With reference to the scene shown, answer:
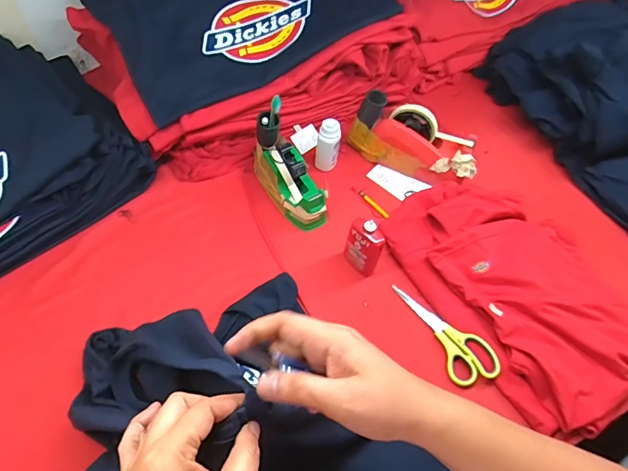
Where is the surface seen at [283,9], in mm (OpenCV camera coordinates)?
(-59, -428, 830)

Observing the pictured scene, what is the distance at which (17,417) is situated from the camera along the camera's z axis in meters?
0.567

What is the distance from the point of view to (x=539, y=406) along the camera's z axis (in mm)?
622

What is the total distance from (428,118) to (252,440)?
63.2 centimetres

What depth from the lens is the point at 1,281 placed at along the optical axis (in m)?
0.658

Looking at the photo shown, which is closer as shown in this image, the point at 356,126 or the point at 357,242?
the point at 357,242

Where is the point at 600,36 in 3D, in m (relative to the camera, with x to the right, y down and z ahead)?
(0.566, -0.395, 0.914)

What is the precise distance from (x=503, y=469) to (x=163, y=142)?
0.655 meters

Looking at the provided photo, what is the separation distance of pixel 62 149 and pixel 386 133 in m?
0.562

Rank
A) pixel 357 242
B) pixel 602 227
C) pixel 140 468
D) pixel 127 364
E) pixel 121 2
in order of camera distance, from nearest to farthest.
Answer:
pixel 140 468 → pixel 127 364 → pixel 357 242 → pixel 121 2 → pixel 602 227

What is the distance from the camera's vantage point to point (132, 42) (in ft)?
2.435

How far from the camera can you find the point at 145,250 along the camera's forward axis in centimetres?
71.1

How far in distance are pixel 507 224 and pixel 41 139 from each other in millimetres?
777

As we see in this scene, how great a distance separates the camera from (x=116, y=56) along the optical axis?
800 mm

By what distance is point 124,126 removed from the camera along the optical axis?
0.732 m

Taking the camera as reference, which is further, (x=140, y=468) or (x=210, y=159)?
(x=210, y=159)

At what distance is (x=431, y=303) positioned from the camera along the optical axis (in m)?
0.702

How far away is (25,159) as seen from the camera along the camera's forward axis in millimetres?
676

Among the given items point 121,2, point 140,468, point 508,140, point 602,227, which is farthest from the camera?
point 508,140

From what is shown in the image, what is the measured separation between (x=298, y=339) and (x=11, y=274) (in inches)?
22.29

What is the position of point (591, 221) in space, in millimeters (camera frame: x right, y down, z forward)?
(491, -24, 816)

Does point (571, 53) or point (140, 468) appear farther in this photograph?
point (571, 53)

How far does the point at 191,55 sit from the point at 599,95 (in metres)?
0.728
